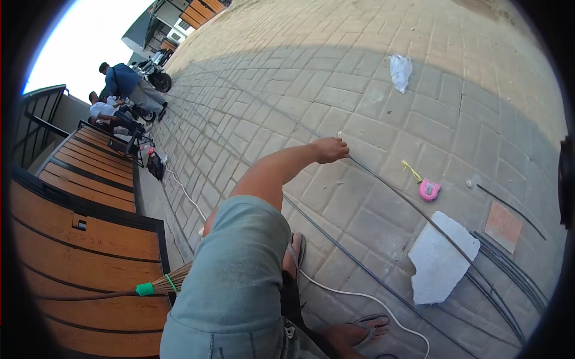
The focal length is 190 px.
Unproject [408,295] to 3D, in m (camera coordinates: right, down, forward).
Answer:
(0.375, 0.365, 0.424)

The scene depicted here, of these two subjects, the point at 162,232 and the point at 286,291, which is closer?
the point at 286,291

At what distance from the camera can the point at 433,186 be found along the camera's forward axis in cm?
45.7

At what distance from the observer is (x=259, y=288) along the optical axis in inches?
5.13

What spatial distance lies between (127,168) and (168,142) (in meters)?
1.060

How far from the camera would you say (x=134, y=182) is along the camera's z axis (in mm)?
2086

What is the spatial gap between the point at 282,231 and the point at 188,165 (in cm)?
137.5

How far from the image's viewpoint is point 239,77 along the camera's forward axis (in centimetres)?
136.6

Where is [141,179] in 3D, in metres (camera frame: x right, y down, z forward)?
(-2.216, -0.051, 2.051)

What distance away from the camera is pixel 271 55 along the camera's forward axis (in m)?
1.226

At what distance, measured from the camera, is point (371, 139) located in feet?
2.105

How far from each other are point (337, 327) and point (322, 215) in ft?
1.354

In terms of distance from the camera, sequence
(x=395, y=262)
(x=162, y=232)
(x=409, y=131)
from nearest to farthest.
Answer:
(x=395, y=262), (x=409, y=131), (x=162, y=232)

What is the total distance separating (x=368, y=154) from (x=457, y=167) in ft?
1.170

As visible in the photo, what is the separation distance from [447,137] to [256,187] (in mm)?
691

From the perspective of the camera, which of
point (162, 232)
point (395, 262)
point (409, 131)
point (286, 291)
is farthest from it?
point (162, 232)

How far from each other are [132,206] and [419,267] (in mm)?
2312

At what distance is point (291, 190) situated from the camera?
0.758 metres

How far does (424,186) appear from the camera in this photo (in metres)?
0.474

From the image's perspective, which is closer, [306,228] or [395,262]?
[395,262]

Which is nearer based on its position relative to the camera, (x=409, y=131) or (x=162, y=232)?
(x=409, y=131)

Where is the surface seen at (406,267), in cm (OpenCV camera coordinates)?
(36.6, 27.1, 46.3)

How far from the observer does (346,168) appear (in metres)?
0.656
